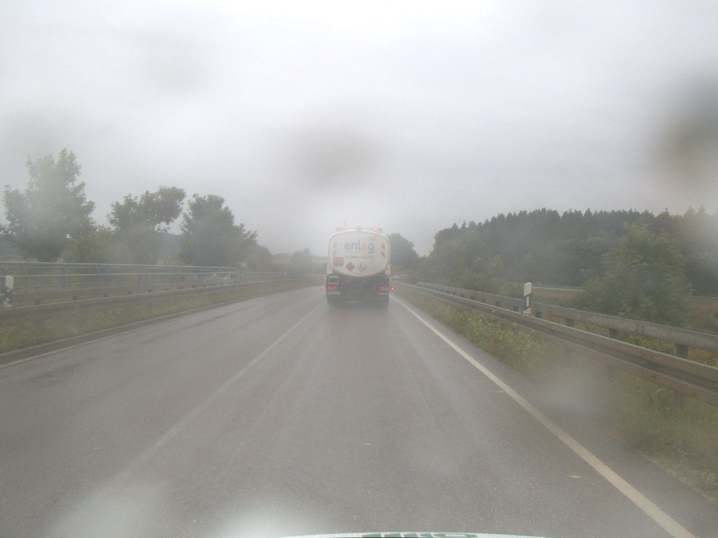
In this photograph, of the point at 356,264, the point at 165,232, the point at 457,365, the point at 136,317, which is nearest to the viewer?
the point at 457,365

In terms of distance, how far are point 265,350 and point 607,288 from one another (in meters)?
13.0

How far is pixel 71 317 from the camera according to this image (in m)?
16.9

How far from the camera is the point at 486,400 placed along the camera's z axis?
27.5 feet

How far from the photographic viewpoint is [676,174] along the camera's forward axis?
595 centimetres

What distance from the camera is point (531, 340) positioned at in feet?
40.0

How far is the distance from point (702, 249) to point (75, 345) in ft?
37.9

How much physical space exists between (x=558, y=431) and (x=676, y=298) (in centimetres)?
1679

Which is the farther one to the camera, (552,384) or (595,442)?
(552,384)

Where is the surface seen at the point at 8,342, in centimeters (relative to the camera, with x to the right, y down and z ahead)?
(-586, 117, 1231)

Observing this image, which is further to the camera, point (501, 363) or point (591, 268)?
point (591, 268)

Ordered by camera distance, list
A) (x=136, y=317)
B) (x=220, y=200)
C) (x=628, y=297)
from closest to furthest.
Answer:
1. (x=136, y=317)
2. (x=628, y=297)
3. (x=220, y=200)

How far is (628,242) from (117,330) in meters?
15.1

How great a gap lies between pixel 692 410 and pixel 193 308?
20022 mm

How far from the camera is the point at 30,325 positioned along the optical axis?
49.8 feet

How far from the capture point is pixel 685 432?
19.1 feet

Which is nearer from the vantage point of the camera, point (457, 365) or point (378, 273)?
point (457, 365)

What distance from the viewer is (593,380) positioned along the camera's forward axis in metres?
8.27

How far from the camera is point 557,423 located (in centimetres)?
711

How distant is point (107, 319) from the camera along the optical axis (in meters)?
17.9

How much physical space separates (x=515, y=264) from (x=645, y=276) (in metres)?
9.72

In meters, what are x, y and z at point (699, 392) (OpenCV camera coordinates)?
(2.99, 1.03, 6.27)

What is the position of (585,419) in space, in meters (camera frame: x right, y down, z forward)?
(2.30, 1.46, 7.27)
